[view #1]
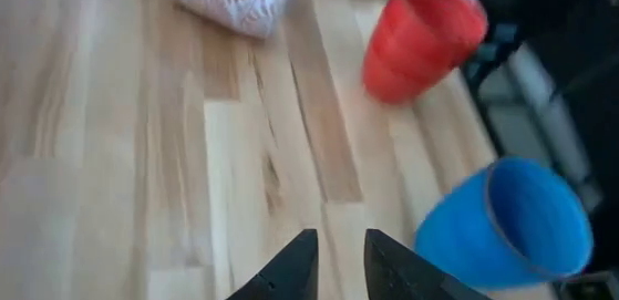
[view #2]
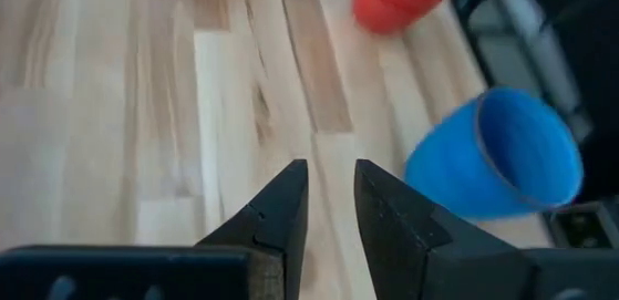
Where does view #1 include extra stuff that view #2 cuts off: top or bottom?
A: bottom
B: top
B
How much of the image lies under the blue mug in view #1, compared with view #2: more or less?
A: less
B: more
A
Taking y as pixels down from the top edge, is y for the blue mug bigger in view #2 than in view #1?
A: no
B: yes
A
